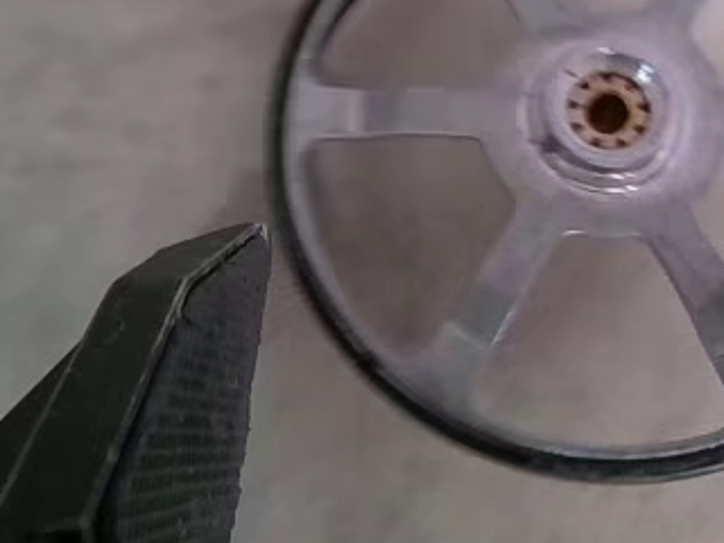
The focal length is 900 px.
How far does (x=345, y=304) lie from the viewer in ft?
0.38

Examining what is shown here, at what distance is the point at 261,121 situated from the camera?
0.12 meters

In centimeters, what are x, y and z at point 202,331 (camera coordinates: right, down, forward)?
(-1.4, 0.5, 8.1)

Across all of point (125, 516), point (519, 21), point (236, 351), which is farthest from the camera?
point (519, 21)

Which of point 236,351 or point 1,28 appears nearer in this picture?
point 236,351

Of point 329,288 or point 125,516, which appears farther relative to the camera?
point 329,288

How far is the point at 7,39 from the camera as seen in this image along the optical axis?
0.13 metres

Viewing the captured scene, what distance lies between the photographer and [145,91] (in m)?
0.13

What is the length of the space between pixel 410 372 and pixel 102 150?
5.2 centimetres

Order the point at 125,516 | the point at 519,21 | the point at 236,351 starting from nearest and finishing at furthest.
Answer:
1. the point at 125,516
2. the point at 236,351
3. the point at 519,21

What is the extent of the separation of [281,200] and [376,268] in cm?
1.6

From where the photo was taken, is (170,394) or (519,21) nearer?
(170,394)

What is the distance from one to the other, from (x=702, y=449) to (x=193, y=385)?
0.07 m

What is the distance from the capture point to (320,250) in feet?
0.38

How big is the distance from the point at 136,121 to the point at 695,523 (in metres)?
0.09

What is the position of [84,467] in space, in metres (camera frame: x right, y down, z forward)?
(-0.019, 0.013, 0.065)

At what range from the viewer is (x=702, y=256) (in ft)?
0.36

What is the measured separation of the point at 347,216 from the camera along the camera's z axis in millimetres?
122

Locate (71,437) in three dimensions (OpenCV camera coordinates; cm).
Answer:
(-2.1, 1.2, 6.7)

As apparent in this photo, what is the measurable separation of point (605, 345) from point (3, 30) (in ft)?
0.31

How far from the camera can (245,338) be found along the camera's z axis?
96 mm

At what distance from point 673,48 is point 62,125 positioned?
8.4cm

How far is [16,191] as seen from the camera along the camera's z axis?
123mm
